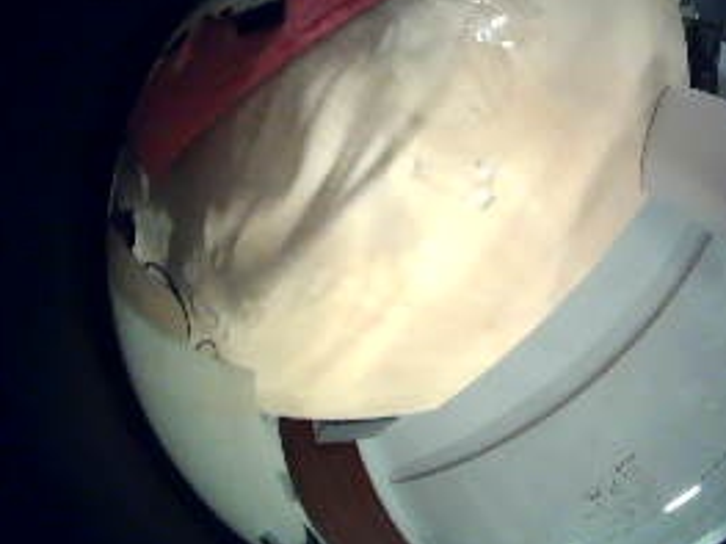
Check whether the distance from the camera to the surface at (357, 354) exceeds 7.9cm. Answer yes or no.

Yes

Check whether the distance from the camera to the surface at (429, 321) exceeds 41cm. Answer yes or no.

No

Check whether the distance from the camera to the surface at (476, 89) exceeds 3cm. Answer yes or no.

Yes

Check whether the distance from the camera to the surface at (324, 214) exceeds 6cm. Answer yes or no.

Yes

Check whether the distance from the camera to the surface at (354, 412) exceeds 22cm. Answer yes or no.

Yes

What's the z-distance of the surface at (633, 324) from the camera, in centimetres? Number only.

24.2

